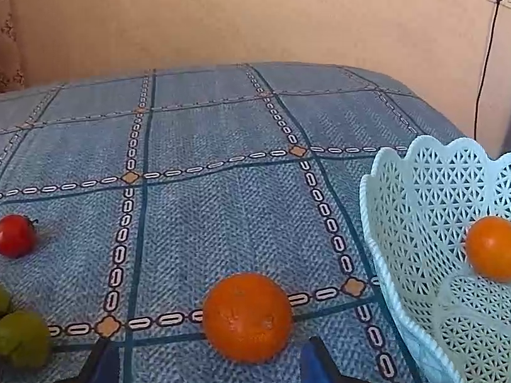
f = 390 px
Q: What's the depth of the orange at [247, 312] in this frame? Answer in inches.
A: 6.0 inches
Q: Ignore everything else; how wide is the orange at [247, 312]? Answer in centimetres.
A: 3.7 centimetres
